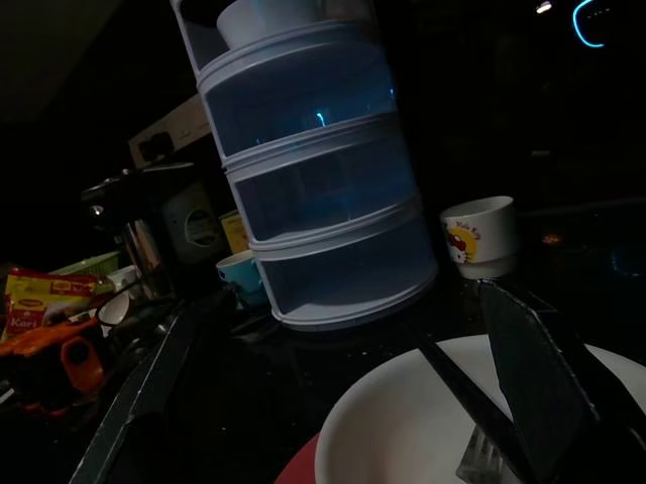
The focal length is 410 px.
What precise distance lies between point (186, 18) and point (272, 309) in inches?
15.04

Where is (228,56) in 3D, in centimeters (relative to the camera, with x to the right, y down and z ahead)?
(-10.0, -18.8, 43.1)

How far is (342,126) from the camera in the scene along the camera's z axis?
1.421 feet

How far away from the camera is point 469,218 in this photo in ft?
1.52

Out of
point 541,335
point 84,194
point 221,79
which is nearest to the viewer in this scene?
point 541,335

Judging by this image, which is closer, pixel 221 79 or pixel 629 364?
pixel 629 364

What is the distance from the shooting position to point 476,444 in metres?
0.21

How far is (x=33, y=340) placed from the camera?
1.579ft

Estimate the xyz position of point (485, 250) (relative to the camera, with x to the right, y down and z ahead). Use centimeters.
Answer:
(18.6, 1.9, 46.5)

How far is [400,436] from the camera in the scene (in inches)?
8.96

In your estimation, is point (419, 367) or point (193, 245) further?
point (193, 245)

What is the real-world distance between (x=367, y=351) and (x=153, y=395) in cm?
36.6

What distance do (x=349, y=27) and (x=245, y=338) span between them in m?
0.40

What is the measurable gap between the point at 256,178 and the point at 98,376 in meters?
0.30

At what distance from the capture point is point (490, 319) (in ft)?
0.34

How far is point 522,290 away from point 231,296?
0.07 metres

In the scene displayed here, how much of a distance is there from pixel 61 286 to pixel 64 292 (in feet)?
0.04

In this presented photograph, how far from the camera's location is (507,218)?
46.0 cm

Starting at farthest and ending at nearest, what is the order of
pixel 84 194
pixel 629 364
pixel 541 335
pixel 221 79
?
pixel 84 194 > pixel 221 79 > pixel 629 364 > pixel 541 335

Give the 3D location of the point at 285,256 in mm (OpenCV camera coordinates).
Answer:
(-44, 26, 476)

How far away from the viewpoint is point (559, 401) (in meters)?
0.07

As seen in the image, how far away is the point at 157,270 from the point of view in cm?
72.4

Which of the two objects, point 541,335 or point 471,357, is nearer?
point 541,335
